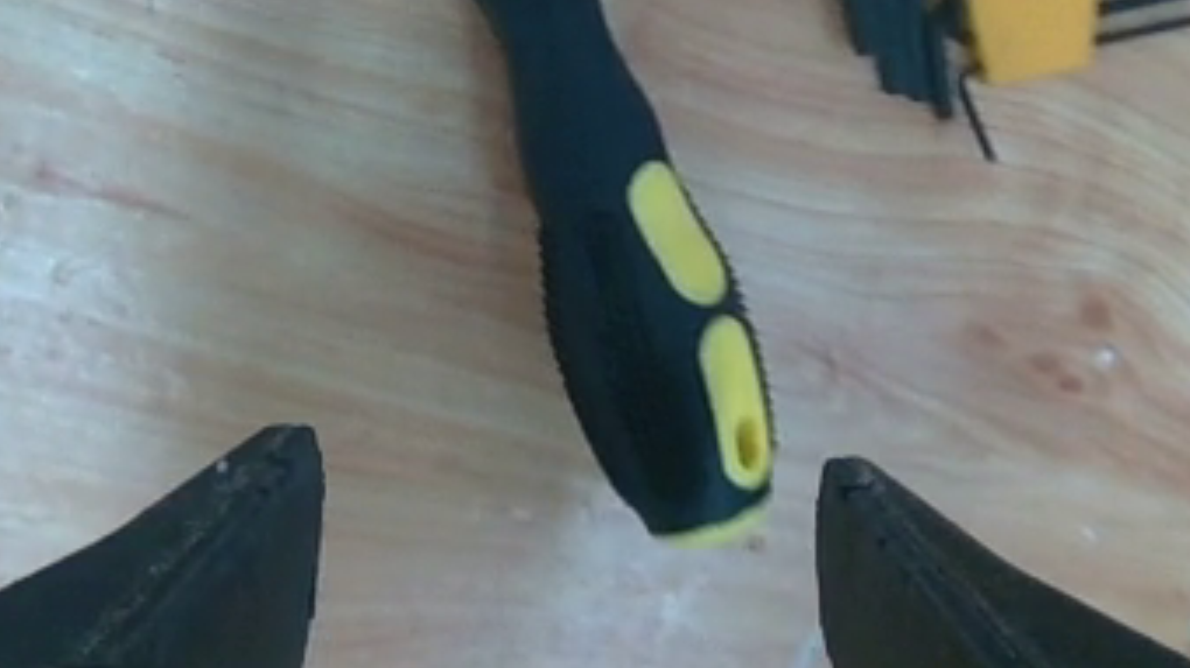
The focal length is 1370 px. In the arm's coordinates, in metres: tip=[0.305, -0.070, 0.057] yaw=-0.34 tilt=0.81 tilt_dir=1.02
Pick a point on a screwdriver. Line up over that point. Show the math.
Screwdriver: pixel (656, 340)
Going straight down, the gripper lands at: (500, 413)
Error right in the image ~ 0.016 m
Error up in the image ~ 0.013 m
Image right, in the arm's axes = (cos(yaw), sin(yaw)) = (cos(-0.34), sin(-0.34)) = (0.943, -0.333)
Image up, in the arm's axes = (-sin(yaw), cos(yaw)) = (0.333, 0.943)
Move = error right * image right + error up * image up = 0.016 * (0.943, -0.333) + 0.013 * (0.333, 0.943) = (0.019, 0.007) m
New position = tip + move = (0.305, -0.070) + (0.019, 0.007) = (0.324, -0.063) m
Length of the move = sqrt(0.019**2 + 0.007**2) = 0.02025 m
Lined up to begin with (within 0.02 m)? 0.02025 >= 0.02, so no
